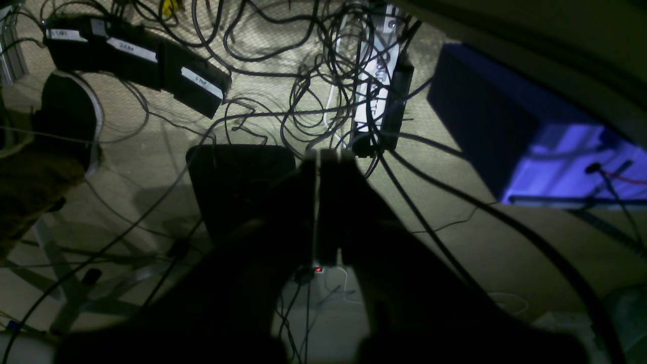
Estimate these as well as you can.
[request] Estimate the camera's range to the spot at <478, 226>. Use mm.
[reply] Roughly 543 millimeters from the viewpoint.
